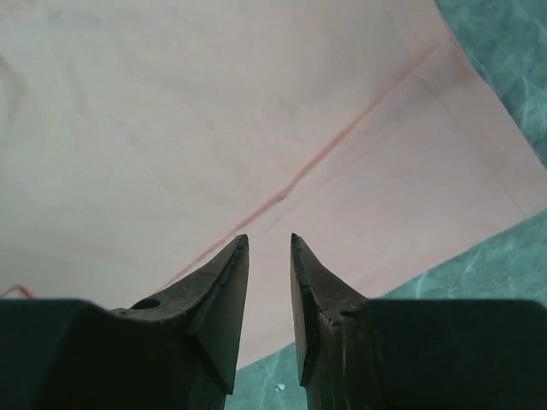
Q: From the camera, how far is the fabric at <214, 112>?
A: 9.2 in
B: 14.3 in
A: A: 9.2 in
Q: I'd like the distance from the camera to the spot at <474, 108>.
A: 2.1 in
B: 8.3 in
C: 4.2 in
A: B: 8.3 in
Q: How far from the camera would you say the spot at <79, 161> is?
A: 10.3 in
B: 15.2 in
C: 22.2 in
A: A: 10.3 in
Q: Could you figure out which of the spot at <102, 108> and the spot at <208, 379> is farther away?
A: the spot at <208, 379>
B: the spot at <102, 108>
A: B: the spot at <102, 108>
